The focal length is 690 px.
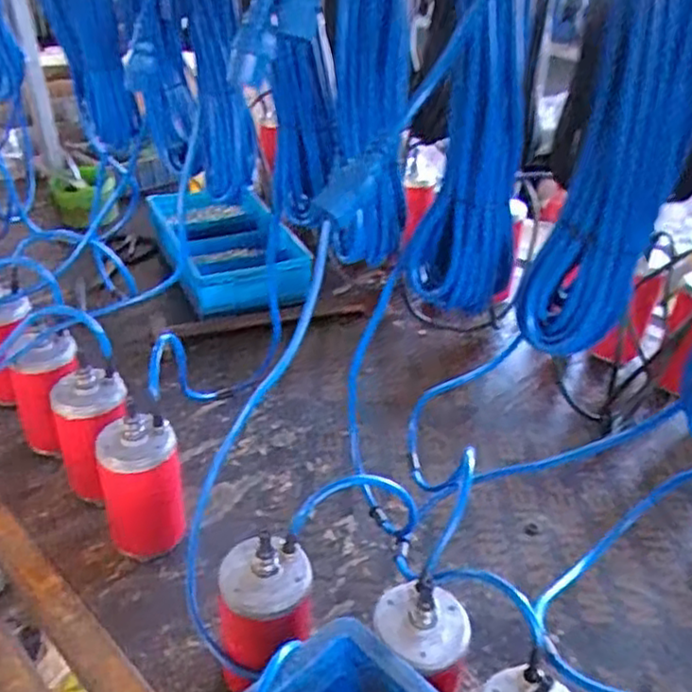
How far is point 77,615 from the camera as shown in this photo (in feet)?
2.199

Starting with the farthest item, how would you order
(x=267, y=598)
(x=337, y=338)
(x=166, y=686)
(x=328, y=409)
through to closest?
1. (x=337, y=338)
2. (x=328, y=409)
3. (x=166, y=686)
4. (x=267, y=598)

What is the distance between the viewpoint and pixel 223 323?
1050mm

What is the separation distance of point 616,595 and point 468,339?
457mm

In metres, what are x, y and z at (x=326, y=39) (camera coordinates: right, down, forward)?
(-0.014, -0.221, 0.501)

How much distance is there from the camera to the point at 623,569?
73.8 cm

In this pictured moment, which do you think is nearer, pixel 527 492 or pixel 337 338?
pixel 527 492

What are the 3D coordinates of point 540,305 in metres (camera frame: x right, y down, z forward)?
(0.136, -0.028, 0.485)

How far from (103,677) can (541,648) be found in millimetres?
391

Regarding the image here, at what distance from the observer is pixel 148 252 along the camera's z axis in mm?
1237

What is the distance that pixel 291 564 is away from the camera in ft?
1.838

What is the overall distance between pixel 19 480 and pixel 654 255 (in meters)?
0.832

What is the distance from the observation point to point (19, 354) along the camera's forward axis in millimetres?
766

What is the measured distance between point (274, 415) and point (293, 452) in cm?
6.9

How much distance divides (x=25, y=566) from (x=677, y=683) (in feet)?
2.118

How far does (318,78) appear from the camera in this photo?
538mm

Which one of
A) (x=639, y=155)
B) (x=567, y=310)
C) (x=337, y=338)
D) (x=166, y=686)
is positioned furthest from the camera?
(x=337, y=338)

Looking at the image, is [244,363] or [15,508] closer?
[15,508]

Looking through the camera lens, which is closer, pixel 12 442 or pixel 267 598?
pixel 267 598

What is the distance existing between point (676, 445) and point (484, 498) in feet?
0.909

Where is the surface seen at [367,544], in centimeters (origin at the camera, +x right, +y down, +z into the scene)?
(2.3, 21.3, 74.8)

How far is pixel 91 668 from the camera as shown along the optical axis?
0.634 metres

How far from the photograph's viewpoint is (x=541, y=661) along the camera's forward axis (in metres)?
0.488
